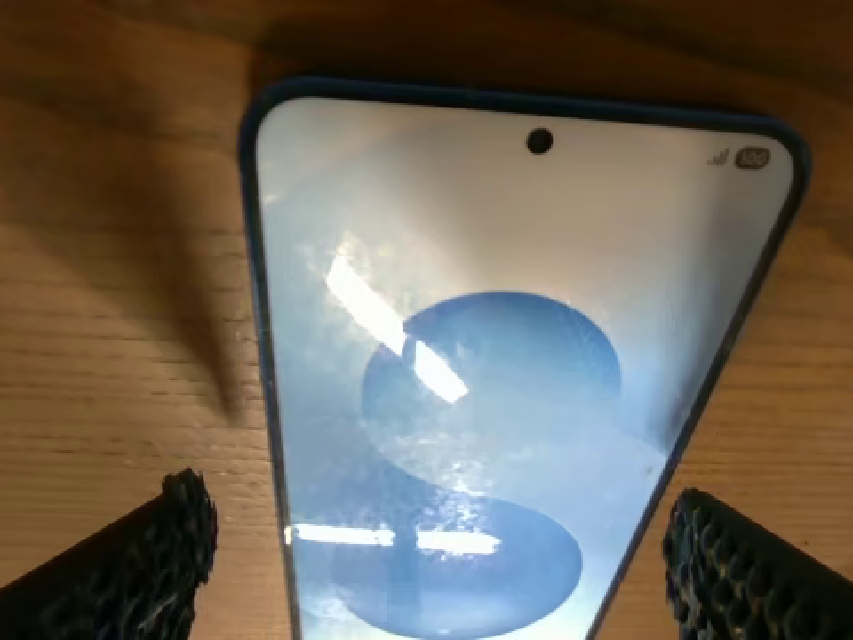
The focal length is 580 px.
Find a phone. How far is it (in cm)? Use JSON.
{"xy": [516, 242], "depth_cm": 8.0}
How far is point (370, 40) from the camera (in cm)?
7.0
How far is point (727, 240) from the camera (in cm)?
8.4
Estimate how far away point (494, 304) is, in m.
0.086
